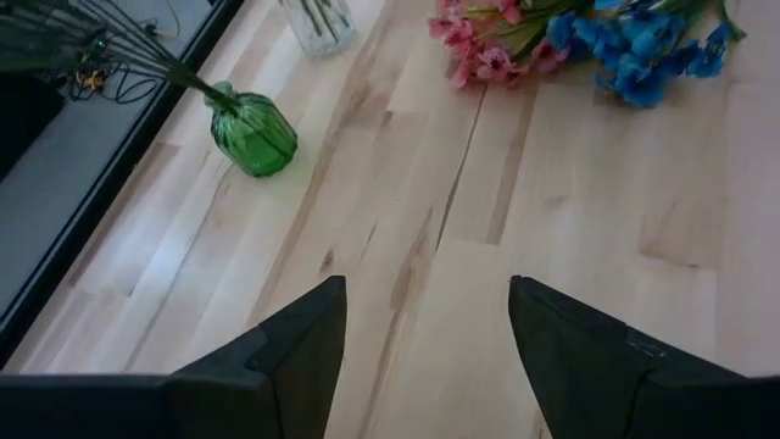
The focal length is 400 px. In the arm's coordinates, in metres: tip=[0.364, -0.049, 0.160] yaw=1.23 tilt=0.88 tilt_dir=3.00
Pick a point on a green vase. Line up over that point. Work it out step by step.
Green vase: pixel (256, 138)
Spot straight below the gripper: (471, 376)
Gap right in the image ~ -0.164 m
Gap up in the image ~ 0.197 m
Image right, in the arm's axes = (cos(yaw), sin(yaw)) = (cos(1.23), sin(1.23)) = (0.334, 0.942)
Image up, in the arm's axes = (-sin(yaw), cos(yaw)) = (-0.942, 0.334)
Move = gap right * image right + gap up * image up = -0.164 * (0.334, 0.942) + 0.197 * (-0.942, 0.334) = (-0.240, -0.089) m
Goal = tip + move = (0.364, -0.049) + (-0.240, -0.089) = (0.124, -0.138) m
Length of the move = sqrt((-0.240)**2 + (-0.089)**2) = 0.256 m
Lined up before the move (within 0.02 m)? 0.256 >= 0.02, so no
